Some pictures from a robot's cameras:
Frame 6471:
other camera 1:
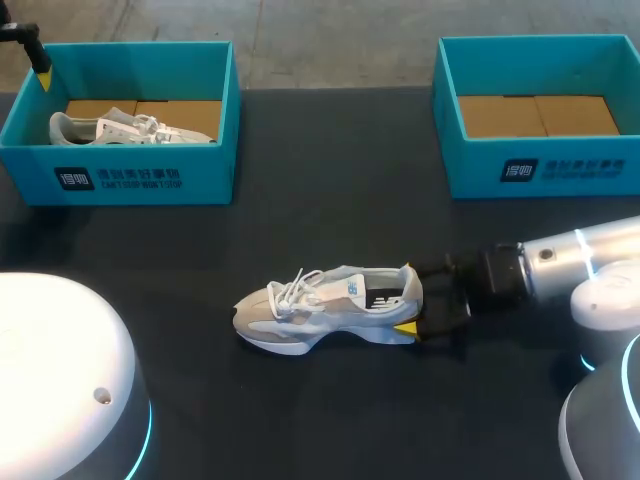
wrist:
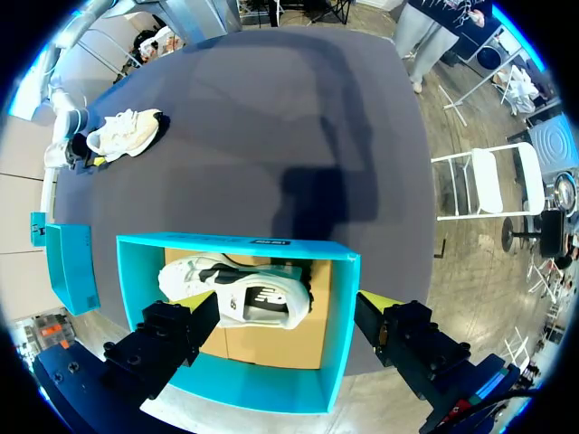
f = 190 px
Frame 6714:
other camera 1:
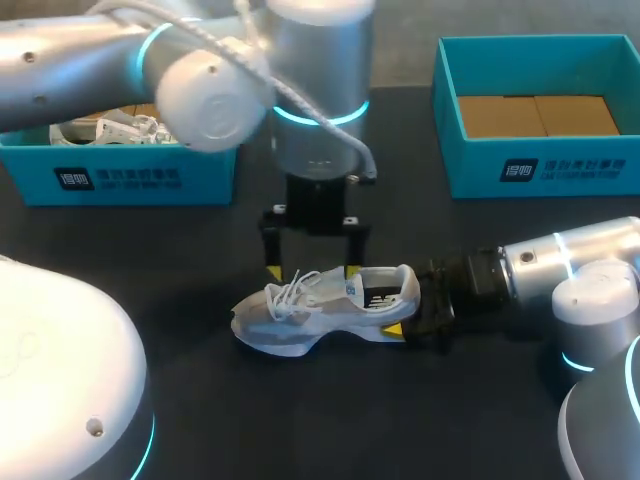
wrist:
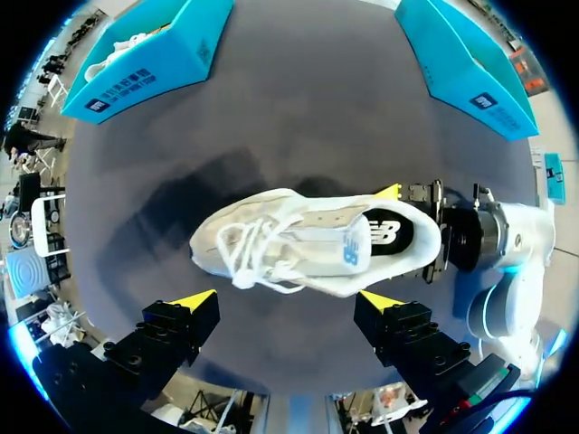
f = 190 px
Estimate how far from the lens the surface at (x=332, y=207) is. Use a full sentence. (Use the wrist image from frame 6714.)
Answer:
From the lens, the surface at (x=332, y=207) is about 0.169 m away.
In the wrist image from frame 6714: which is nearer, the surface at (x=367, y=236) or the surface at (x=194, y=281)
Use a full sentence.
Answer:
Comparing the surface at (x=367, y=236) and the surface at (x=194, y=281), the smaller distance from the camera belongs to the surface at (x=367, y=236).
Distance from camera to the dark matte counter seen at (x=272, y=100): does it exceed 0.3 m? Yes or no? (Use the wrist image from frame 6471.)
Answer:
Yes.
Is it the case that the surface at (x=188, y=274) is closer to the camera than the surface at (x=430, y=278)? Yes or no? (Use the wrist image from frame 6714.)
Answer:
No.
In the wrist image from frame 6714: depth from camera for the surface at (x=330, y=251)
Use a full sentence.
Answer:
In camera coordinates, the surface at (x=330, y=251) has a depth of 0.164 m.
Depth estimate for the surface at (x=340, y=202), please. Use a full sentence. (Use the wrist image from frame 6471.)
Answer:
The camera is separated from the surface at (x=340, y=202) by 0.344 m.
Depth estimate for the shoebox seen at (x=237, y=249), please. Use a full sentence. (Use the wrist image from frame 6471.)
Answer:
The estimated depth of the shoebox seen at (x=237, y=249) from the camera is 0.211 m.
